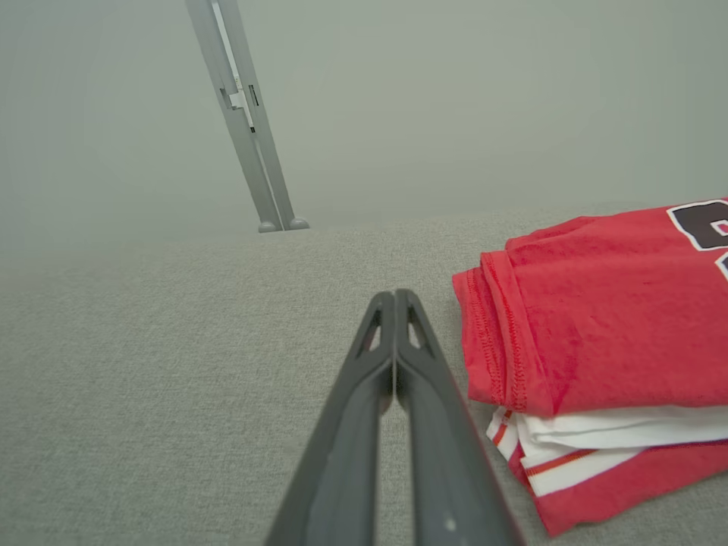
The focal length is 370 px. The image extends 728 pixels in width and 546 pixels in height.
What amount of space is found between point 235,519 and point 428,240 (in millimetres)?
289

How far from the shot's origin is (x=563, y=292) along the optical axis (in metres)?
0.213

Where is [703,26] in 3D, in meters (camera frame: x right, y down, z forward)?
(0.568, -0.413, 0.572)

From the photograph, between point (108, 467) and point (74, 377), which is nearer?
point (108, 467)

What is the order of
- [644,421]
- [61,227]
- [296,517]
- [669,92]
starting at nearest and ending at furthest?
[296,517]
[644,421]
[669,92]
[61,227]

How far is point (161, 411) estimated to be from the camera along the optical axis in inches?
9.64

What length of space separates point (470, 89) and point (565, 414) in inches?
24.63

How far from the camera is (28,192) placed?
0.818 meters

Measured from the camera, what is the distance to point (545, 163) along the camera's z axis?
0.714 metres

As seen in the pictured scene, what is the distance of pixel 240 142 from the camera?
28.93 inches

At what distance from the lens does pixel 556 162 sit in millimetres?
711

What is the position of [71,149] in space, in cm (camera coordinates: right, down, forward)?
(-58.9, -24.9, 76.1)

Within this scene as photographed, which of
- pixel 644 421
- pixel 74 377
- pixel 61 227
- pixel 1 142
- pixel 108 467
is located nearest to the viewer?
pixel 644 421

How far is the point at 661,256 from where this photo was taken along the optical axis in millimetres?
203

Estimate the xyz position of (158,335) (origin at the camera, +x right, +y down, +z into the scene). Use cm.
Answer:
(-16.6, 5.1, 30.8)

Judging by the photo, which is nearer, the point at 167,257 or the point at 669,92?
the point at 167,257

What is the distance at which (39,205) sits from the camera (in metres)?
0.833

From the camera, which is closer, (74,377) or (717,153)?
(74,377)

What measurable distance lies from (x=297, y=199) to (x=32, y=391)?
58.1cm

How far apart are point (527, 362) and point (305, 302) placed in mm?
184

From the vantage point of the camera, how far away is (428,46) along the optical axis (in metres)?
0.622

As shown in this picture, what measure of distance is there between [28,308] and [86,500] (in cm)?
27.8

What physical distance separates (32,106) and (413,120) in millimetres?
731
